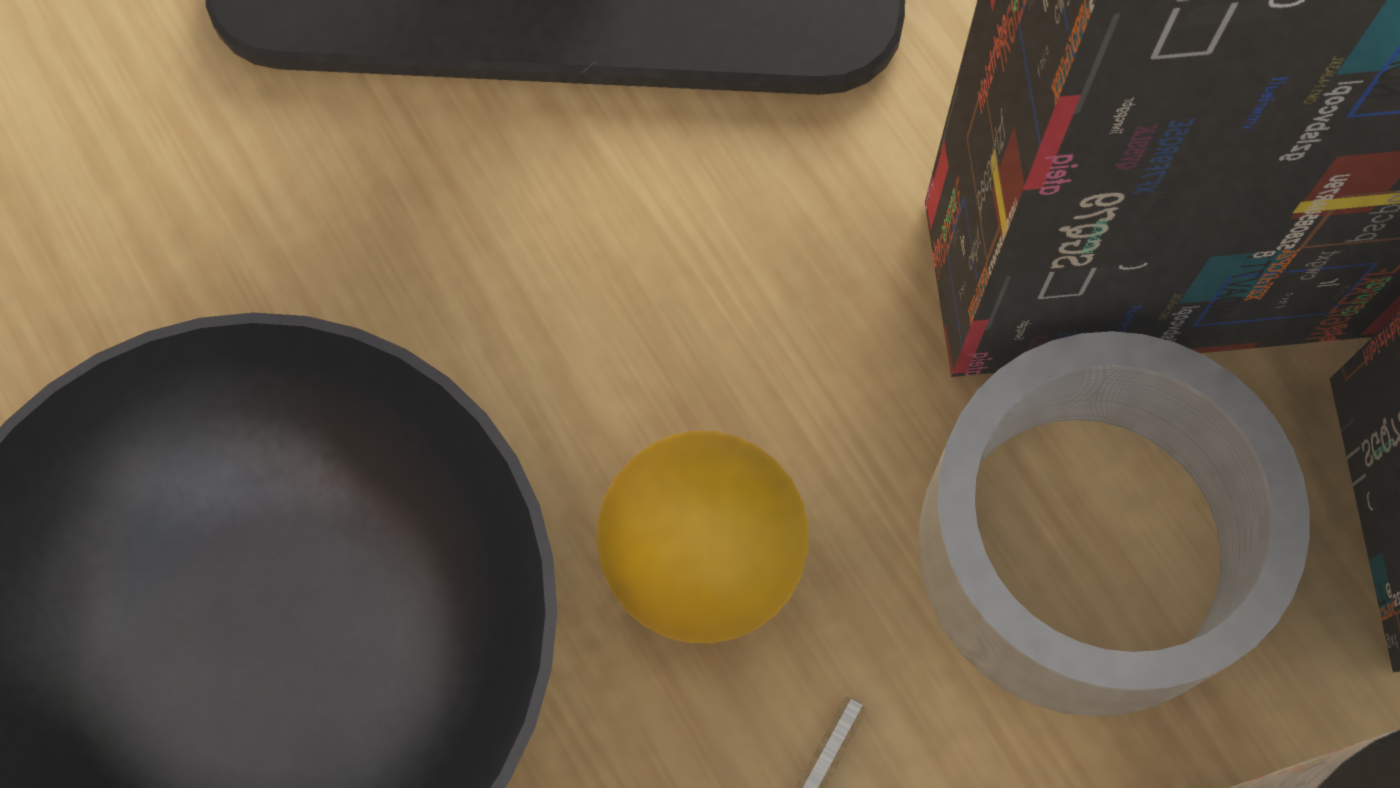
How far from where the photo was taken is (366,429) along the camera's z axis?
47.3 cm

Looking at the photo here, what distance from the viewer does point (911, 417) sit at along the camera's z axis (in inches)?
19.43

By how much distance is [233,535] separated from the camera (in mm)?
481

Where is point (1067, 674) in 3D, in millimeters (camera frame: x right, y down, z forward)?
(91, 70, 421)

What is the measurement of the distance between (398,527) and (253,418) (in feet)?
0.166

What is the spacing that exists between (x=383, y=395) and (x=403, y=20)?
0.435 feet

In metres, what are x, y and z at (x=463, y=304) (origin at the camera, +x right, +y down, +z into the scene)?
(-0.071, -0.027, 0.507)

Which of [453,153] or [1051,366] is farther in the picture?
[453,153]

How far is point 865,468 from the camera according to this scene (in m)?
0.489

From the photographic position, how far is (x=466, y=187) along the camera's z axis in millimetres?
519

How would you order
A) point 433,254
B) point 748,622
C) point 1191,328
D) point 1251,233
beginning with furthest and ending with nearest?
point 433,254, point 1191,328, point 748,622, point 1251,233

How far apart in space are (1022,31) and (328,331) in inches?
7.85

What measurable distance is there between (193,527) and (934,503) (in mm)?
209

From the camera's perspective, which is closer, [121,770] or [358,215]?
[121,770]

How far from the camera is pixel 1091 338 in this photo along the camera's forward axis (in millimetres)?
450

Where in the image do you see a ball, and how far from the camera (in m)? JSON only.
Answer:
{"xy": [702, 537], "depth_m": 0.426}

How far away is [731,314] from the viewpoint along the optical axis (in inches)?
19.87

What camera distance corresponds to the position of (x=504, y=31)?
0.525m
